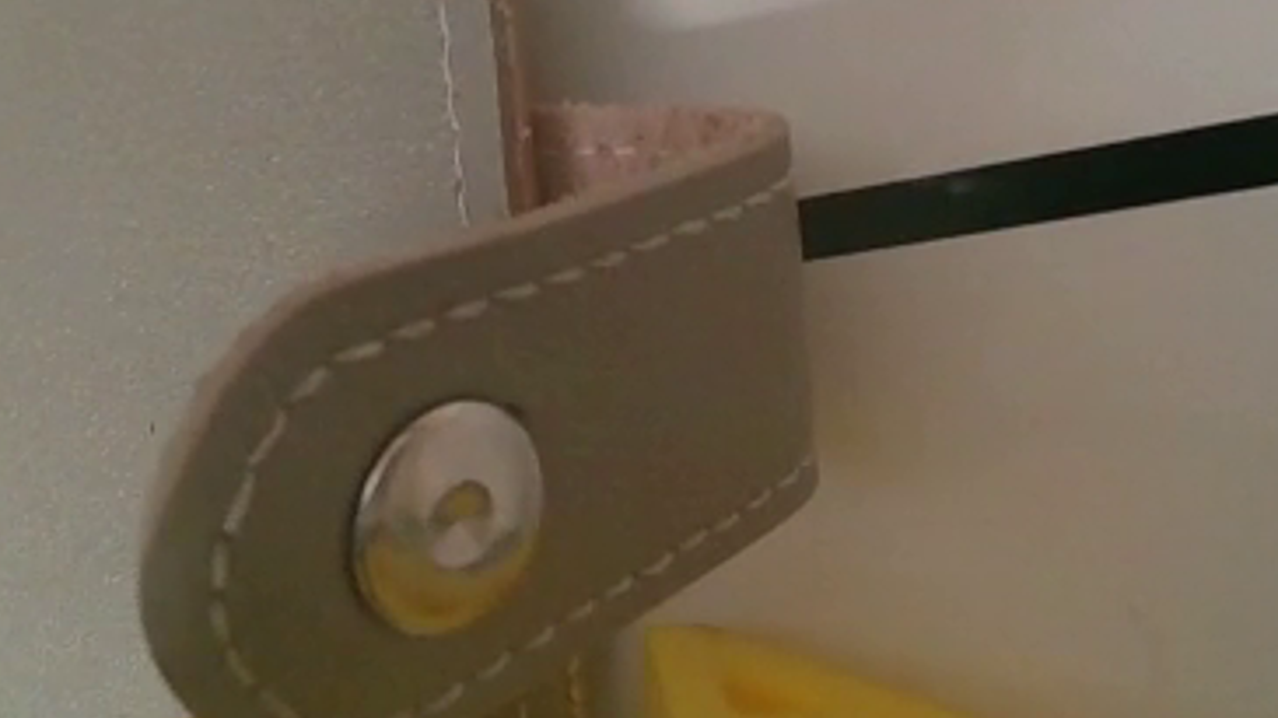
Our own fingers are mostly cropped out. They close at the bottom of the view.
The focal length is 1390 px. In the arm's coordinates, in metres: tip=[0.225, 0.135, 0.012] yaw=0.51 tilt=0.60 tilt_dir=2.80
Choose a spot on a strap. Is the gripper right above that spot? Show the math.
Strap: at (502, 499)
Spot straight below the gripper: (561, 704)
Offset right in the picture ≈ 0.011 m (measured parallel to the ground, though from here the point appears left of the landing spot)
Offset up in the picture ≈ 0.022 m
Picture right, in the arm's axes = (cos(yaw), sin(yaw)) = (cos(0.51), sin(0.51)) = (0.873, 0.488)
Picture up, in the arm's axes = (-sin(yaw), cos(yaw)) = (-0.488, 0.873)
Move = offset right × picture right + offset up × picture up = 0.011 × (0.873, 0.488) + 0.022 × (-0.488, 0.873) = (-0.001, 0.025) m
Target = tip + move = (0.225, 0.135) + (-0.001, 0.025) = (0.224, 0.160) m
Distance to move = √((-0.001)² + 0.025²) = 0.025 m
Lined up (within 0.02 m)? 0.025 ≥ 0.02, so no
